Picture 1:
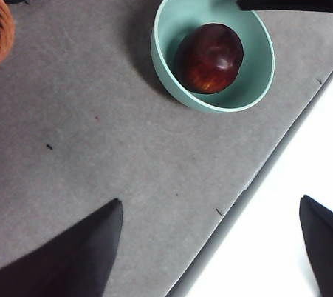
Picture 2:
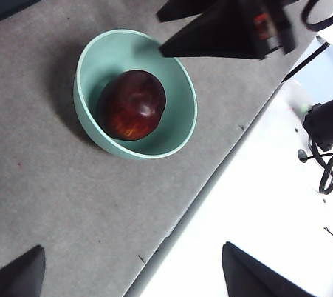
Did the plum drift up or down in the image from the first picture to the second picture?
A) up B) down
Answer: B
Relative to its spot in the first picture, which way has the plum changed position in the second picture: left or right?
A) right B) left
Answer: B
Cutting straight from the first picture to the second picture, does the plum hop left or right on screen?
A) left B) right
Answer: A
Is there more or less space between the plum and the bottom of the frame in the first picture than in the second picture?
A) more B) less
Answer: A
